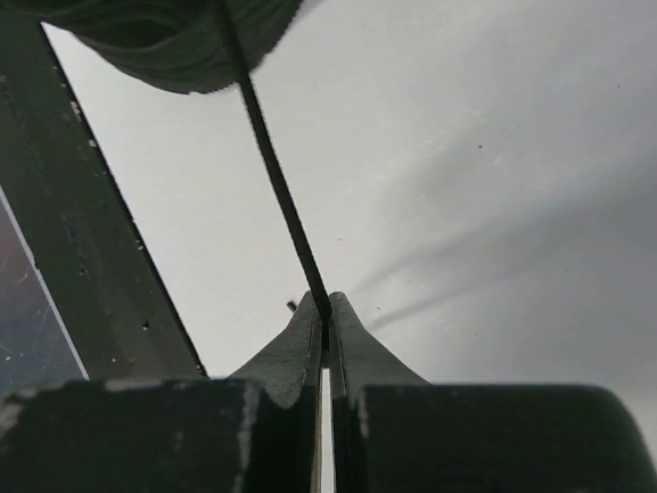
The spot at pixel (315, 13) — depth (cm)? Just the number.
20.6
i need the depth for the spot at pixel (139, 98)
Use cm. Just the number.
27.1
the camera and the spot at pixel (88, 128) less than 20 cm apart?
nope
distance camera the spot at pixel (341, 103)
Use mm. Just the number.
208
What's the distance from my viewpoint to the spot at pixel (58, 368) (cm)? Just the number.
37.0
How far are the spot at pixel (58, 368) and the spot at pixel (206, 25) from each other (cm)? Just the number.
32.3
